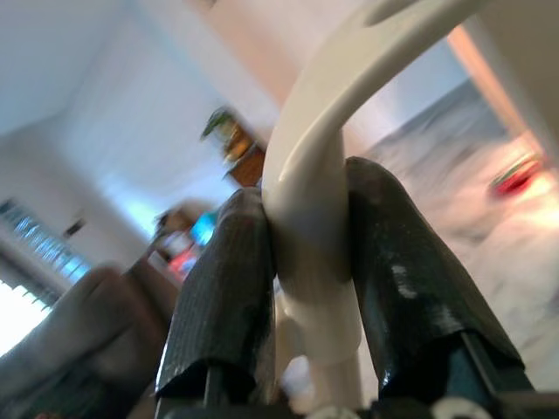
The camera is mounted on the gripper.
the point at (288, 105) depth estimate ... 7.4 centimetres.
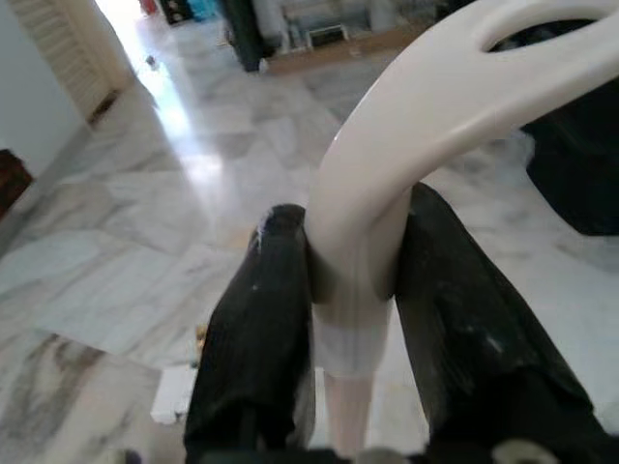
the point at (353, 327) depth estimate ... 9.1 centimetres.
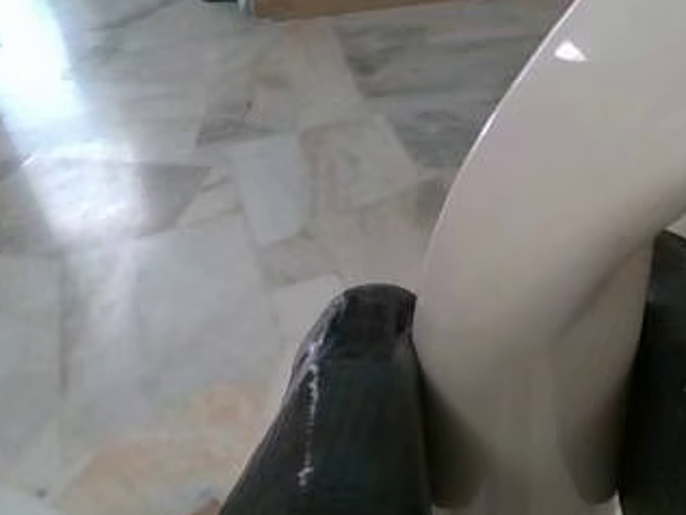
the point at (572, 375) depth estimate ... 6.9 centimetres.
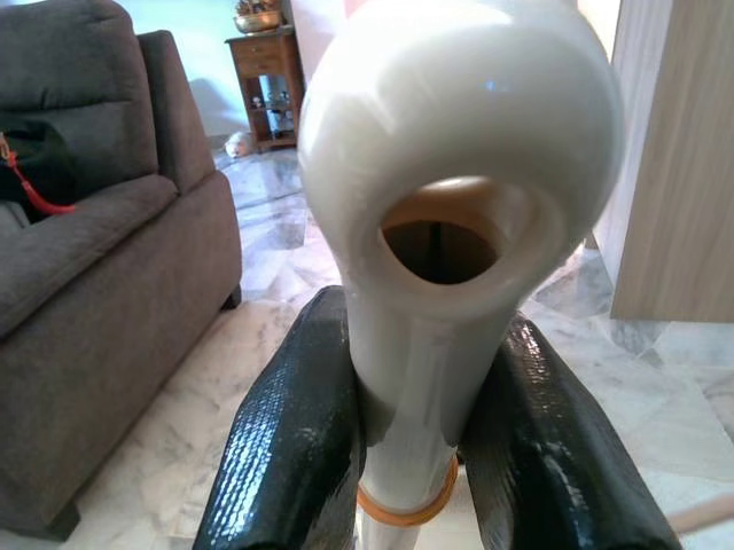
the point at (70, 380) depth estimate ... 87.5 centimetres.
